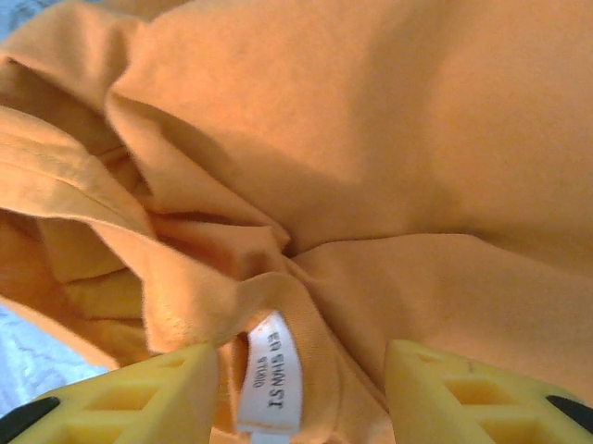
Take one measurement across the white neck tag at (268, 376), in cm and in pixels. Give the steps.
Actual size ≈ 1.8 cm
Edge pixels: (246, 376), (301, 378)
Size in pixels = sqrt((301 - 246)^2 + (378 - 376)^2) = 55 px
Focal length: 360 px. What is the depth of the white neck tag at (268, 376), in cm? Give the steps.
Distance = focal length * actual size / size in pixels = 360 * 1.8 / 55 = 11.8 cm
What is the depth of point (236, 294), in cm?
10.8
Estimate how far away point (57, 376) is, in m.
0.259
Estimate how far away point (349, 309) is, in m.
0.139
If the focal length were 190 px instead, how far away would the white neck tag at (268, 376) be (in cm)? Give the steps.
Distance = focal length * actual size / size in pixels = 190 * 1.8 / 55 = 6.2 cm
